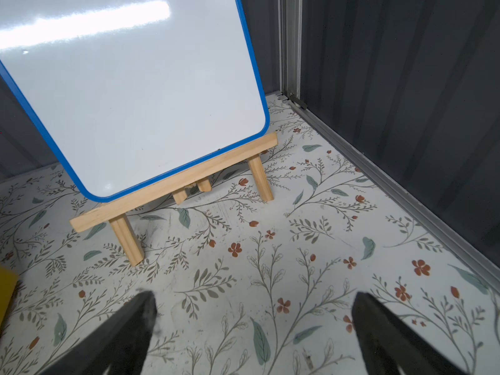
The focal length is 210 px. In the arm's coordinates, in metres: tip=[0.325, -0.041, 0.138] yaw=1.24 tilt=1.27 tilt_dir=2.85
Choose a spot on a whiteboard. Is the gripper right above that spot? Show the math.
Whiteboard: pixel (127, 97)
Where the gripper would land: (274, 360)
Offset right in the image ≈ -0.117 m
Offset up in the image ≈ 0.156 m
Image right, in the arm's axes = (cos(yaw), sin(yaw)) = (cos(1.24), sin(1.24)) = (0.325, 0.946)
Image up, in the arm's axes = (-sin(yaw), cos(yaw)) = (-0.946, 0.325)
Move = offset right × image right + offset up × image up = -0.117 × (0.325, 0.946) + 0.156 × (-0.946, 0.325) = (-0.186, -0.060) m
New position = tip + move = (0.325, -0.041) + (-0.186, -0.060) = (0.139, -0.101) m
Length of the move = √((-0.186)² + (-0.060)²) = 0.195 m
Lined up (within 0.02 m)? 0.195 ≥ 0.02, so no
